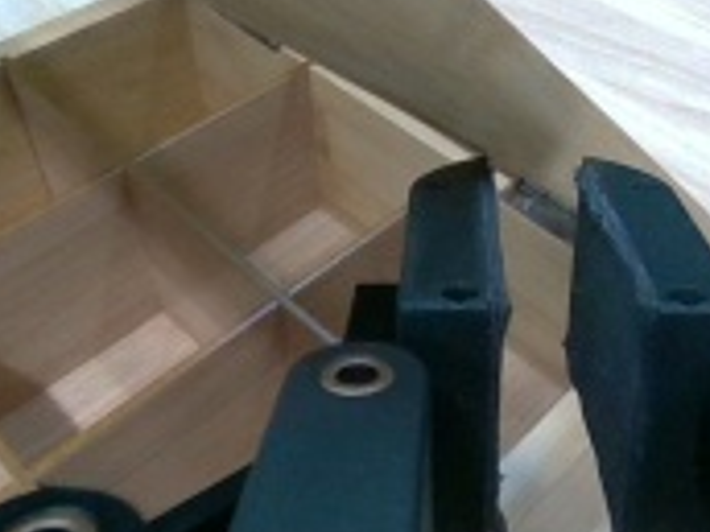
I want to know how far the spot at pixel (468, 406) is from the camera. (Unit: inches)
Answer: Approximately 3.0 inches.
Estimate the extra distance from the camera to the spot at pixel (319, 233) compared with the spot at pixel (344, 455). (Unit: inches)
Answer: Something like 10.5 inches.
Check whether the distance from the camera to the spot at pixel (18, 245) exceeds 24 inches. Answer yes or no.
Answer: no
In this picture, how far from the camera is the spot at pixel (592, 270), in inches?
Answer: Somewhere near 3.6 inches.
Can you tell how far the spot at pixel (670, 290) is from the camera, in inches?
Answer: It's 2.9 inches away.
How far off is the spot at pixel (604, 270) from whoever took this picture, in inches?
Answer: The spot at pixel (604, 270) sits about 3.4 inches away.
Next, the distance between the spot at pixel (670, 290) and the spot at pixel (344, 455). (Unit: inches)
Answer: Looks like 1.2 inches.
